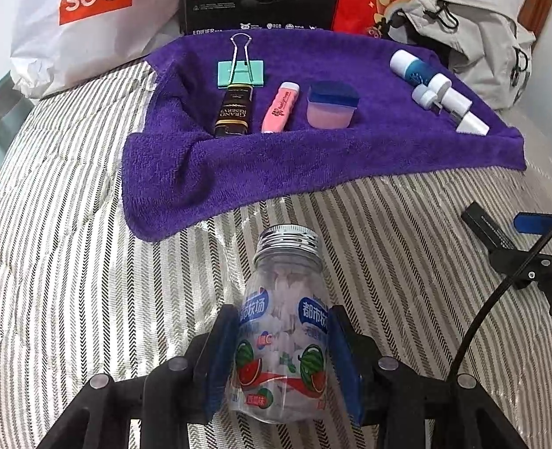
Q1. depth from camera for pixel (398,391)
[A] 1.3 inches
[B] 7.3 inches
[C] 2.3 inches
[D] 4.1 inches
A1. [C]

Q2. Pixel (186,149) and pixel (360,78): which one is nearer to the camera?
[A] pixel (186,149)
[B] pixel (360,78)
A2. [A]

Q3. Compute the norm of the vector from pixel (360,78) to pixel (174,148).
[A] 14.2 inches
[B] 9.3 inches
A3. [B]

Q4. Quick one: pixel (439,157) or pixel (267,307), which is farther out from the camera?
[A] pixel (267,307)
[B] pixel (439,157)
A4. [B]

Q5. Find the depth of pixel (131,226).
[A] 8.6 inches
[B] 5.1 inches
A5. [B]

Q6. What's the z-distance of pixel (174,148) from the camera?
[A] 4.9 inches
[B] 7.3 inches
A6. [A]

